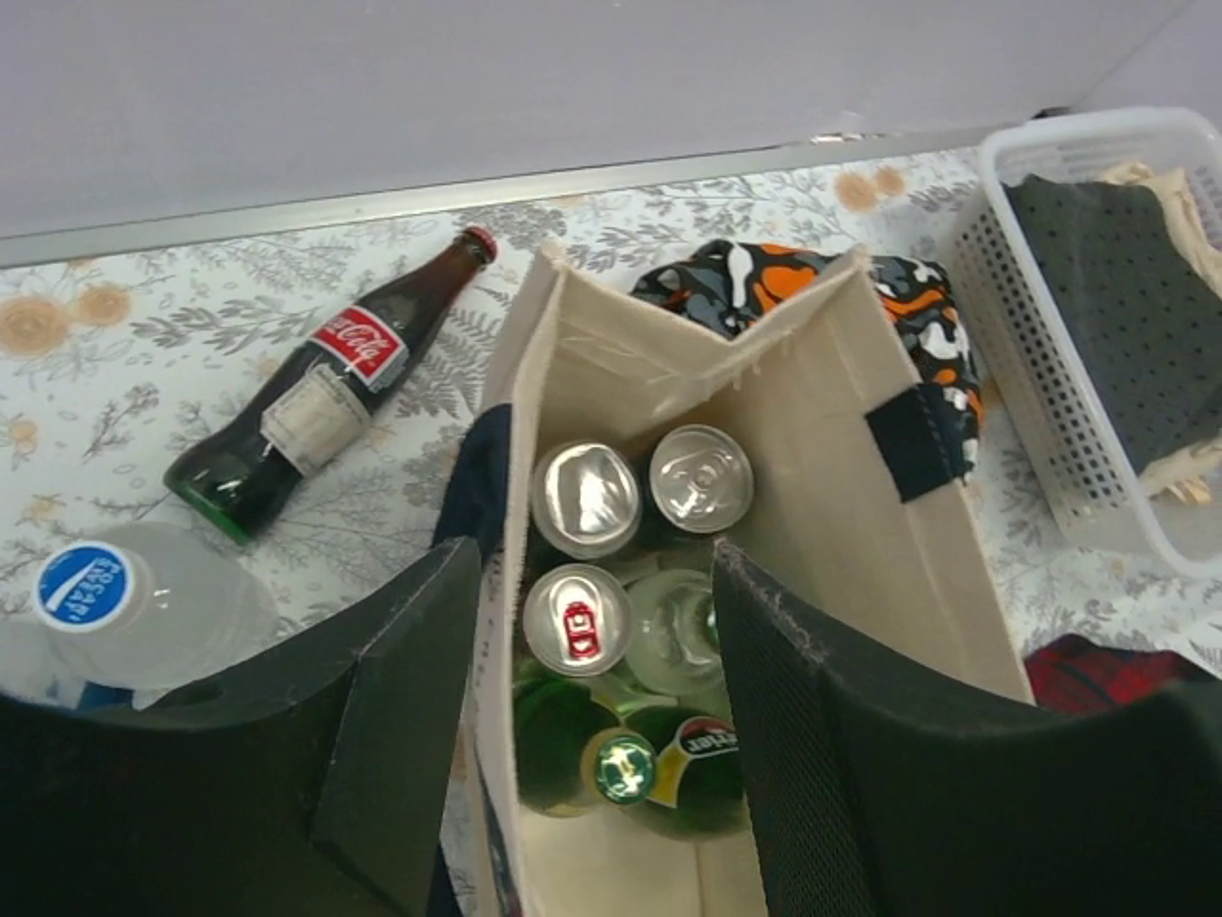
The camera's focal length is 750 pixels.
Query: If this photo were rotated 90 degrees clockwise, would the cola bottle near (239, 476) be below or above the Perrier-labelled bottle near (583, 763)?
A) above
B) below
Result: A
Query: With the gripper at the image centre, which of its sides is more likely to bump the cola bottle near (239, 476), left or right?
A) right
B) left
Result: B
